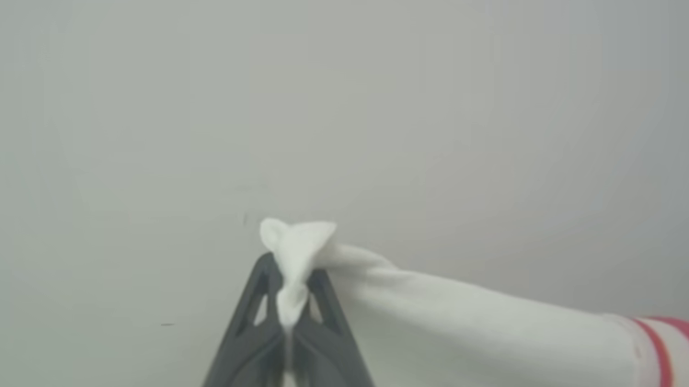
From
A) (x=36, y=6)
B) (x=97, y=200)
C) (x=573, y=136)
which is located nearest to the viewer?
(x=36, y=6)

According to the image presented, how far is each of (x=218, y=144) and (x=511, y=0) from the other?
0.282 meters

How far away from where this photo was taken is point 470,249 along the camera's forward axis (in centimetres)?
47.2

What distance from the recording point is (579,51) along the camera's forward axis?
43.3 centimetres

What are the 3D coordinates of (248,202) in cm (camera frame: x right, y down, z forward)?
(-9.1, 0.8, 41.8)

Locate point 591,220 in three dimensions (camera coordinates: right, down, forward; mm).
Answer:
(255, 28, 487)

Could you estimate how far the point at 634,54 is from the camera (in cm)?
44.3

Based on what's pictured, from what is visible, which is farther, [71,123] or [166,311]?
[166,311]

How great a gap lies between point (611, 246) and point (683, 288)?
124 mm

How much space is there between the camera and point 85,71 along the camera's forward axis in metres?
0.363

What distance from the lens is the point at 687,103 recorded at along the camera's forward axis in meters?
0.468

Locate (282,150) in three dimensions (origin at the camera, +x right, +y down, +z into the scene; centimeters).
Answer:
(-5.7, -3.9, 41.0)

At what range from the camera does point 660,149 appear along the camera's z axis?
47.8 centimetres

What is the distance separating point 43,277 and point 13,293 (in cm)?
3.6

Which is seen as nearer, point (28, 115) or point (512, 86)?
point (28, 115)

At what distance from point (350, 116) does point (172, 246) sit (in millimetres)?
208

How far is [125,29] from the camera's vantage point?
1.179 feet

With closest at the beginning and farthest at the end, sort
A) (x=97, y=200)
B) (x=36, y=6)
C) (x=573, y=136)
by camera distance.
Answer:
(x=36, y=6), (x=97, y=200), (x=573, y=136)

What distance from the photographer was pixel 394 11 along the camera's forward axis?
1.292ft

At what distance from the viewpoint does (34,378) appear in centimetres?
41.4

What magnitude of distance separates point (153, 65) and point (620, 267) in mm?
520

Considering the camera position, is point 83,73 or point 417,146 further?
point 417,146

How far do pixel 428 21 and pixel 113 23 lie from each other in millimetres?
260
